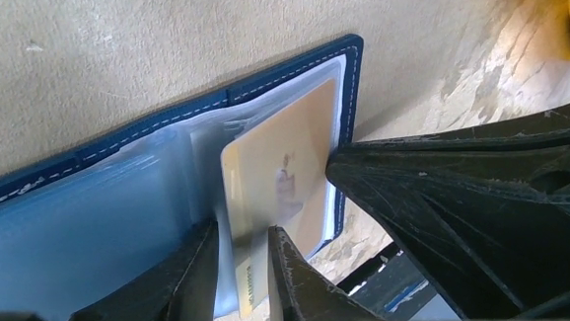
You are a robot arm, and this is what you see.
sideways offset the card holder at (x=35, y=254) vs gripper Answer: 5.1 cm left
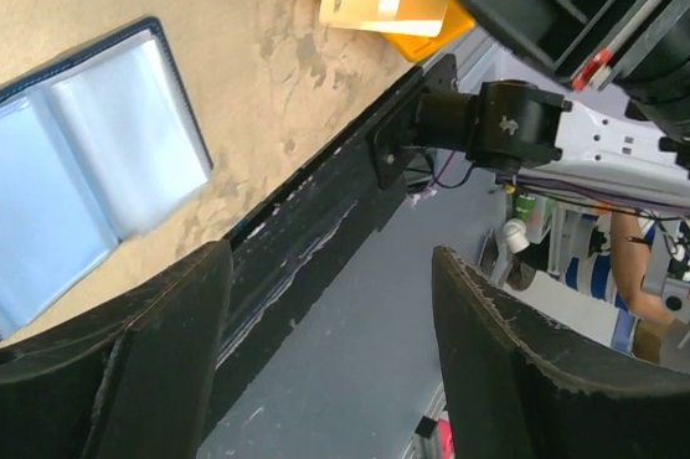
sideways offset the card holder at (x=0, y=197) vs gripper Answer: 14.8 cm left
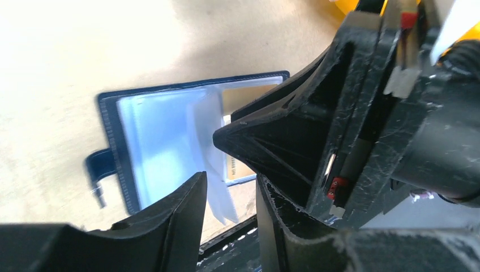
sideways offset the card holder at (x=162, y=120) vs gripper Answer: 5.4 cm left
